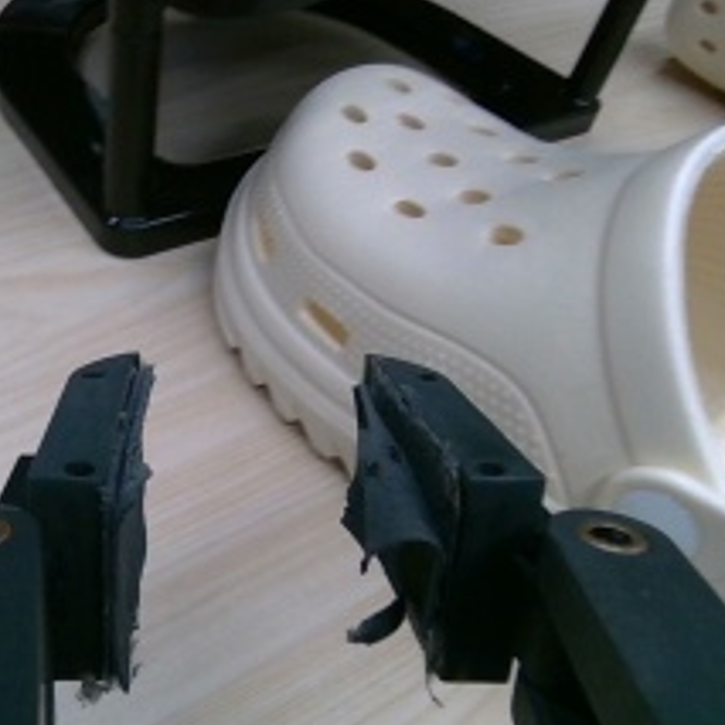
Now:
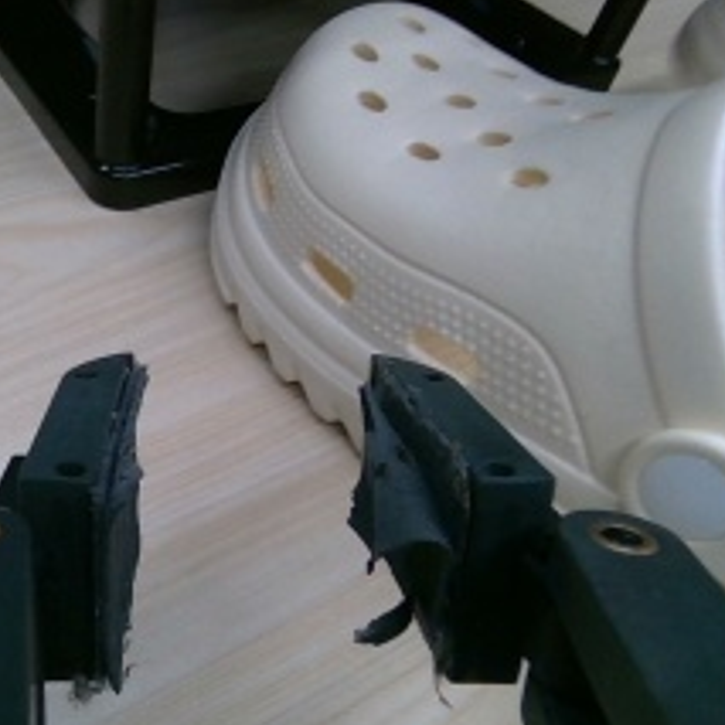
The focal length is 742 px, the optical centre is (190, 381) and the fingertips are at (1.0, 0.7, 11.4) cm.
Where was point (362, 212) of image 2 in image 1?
[354, 266]
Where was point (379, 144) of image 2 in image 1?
[368, 202]
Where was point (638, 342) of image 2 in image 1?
[605, 387]
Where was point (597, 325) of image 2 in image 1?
[569, 372]
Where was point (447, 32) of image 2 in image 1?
[431, 92]
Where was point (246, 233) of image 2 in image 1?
[247, 281]
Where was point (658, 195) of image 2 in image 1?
[619, 255]
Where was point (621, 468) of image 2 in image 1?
[594, 502]
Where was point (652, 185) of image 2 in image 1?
[614, 246]
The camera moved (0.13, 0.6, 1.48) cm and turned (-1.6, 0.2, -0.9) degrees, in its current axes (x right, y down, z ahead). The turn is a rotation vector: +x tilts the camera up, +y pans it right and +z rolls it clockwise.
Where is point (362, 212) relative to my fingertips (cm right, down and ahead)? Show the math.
In image 1: (354, 266)
Lens distortion: small
Corrected for the turn = (354, 266) rotated by (1.6, -0.2, 0.9) degrees = (354, 247)
Parallax in y = 247 - 212 = 35 px
Pixels from centre = 247 - 381 = -134 px
Depth = (focal length * move down - pixels from centre * move ahead) / parallax = (742 * 0.6 - (-134) * 1.48) / 35 = (445.2 - (-198.32)) / 35 = 643.52 / 35 = 18.4 cm
Right of the camera = (x - centre x) * depth / focal length = (362 - 190) * 18.4 / 742 = 4.3 cm
Down from the camera = (y - centre y) * depth / focal length = (212 - 381) * 18.4 / 742 = -4.2 cm
Offset = (right, down, depth) - fingertips = (4.3, -4.2, 18.4) - (1.0, 0.7, 11.4) = (3.3, -4.9, 7.0) cm
Between the fingers? no
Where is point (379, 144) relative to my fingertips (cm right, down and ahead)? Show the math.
In image 1: (368, 202)
Lens distortion: small
Corrected for the turn = (368, 202) rotated by (1.6, -0.2, 0.9) degrees = (369, 183)
Parallax in y = 183 - 144 = 39 px
Pixels from centre = 183 - 381 = -198 px
Depth = (focal length * move down - pixels from centre * move ahead) / parallax = (742 * 0.6 - (-198) * 1.48) / 39 = (445.2 - (-293.04)) / 39 = 738.24 / 39 = 18.9 cm
Right of the camera = (x - centre x) * depth / focal length = (379 - 190) * 18.9 / 742 = 4.8 cm
Down from the camera = (y - centre y) * depth / focal length = (144 - 381) * 18.9 / 742 = -6.0 cm
Offset = (right, down, depth) - fingertips = (4.8, -6.0, 18.9) - (1.0, 0.7, 11.4) = (3.8, -6.7, 7.5) cm
Between the fingers? no
